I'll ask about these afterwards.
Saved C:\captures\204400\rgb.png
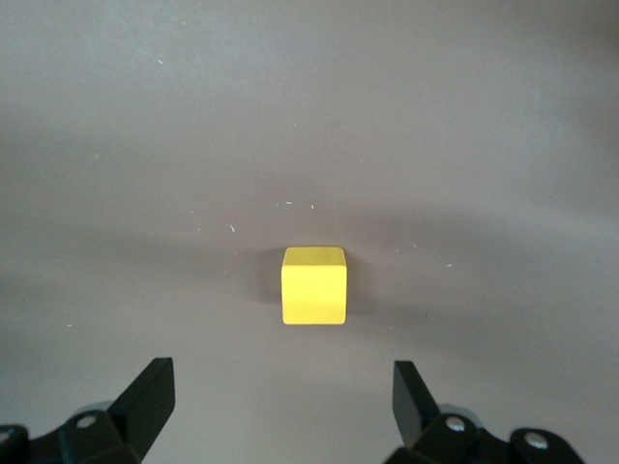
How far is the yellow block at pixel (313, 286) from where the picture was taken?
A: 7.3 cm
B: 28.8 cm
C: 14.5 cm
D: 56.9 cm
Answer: B
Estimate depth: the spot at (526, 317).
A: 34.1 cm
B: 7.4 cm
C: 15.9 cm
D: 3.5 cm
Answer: A
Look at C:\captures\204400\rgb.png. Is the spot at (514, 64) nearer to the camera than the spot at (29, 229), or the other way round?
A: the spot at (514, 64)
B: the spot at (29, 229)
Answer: A
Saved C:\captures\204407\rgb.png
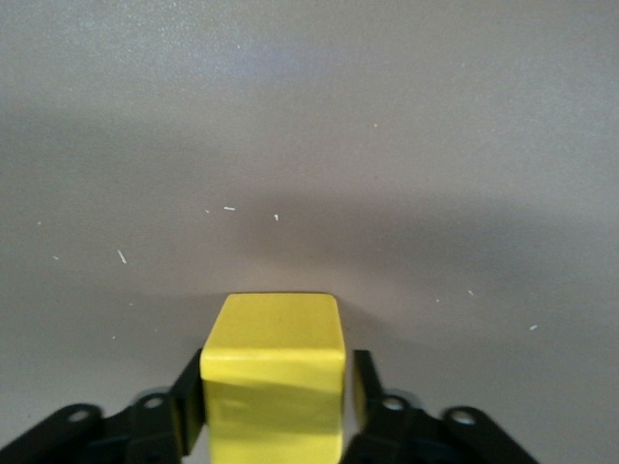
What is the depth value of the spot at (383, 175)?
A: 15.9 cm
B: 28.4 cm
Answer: A
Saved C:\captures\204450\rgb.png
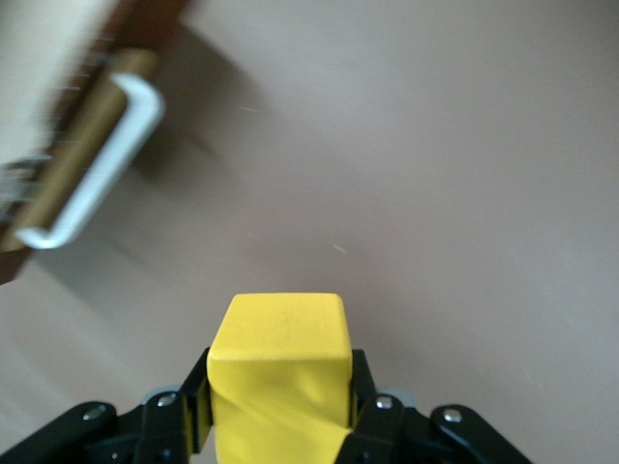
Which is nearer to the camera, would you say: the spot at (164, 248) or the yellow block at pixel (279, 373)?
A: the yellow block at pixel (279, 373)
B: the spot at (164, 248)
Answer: A
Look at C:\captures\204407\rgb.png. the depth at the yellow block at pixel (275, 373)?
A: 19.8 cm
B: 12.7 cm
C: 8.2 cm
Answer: B
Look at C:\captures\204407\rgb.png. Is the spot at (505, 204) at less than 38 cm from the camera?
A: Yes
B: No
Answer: A
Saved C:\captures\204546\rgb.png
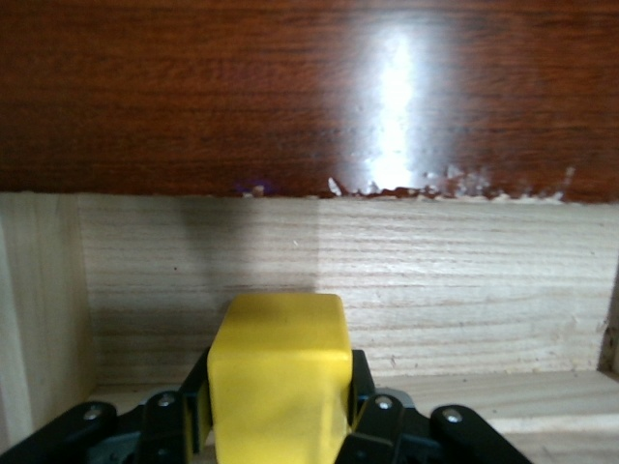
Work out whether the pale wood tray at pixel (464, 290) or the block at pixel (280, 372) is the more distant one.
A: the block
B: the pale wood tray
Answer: B
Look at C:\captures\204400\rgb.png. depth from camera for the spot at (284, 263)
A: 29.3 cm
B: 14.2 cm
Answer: A
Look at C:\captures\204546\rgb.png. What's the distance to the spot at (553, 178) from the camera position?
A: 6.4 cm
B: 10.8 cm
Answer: B
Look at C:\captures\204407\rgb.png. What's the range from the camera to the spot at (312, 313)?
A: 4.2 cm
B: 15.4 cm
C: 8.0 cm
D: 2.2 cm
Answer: B
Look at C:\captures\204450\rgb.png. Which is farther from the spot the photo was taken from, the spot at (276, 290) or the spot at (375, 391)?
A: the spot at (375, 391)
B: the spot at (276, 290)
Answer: B
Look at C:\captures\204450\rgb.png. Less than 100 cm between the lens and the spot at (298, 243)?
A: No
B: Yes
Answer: B
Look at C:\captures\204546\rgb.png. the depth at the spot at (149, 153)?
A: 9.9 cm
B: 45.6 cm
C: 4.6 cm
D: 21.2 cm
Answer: A
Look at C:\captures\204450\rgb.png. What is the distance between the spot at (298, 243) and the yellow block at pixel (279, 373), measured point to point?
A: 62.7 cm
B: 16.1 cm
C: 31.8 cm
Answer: C
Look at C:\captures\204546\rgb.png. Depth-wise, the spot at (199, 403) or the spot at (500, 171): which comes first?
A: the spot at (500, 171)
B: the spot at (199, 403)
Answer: A
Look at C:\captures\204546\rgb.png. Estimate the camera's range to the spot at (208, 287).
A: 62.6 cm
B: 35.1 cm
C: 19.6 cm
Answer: C
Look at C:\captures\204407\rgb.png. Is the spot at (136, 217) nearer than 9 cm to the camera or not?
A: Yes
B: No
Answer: B
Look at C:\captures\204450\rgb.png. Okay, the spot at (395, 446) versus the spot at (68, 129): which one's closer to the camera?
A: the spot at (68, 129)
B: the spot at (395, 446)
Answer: B
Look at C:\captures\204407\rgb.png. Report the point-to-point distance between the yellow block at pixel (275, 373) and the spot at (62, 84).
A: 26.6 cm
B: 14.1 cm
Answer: B
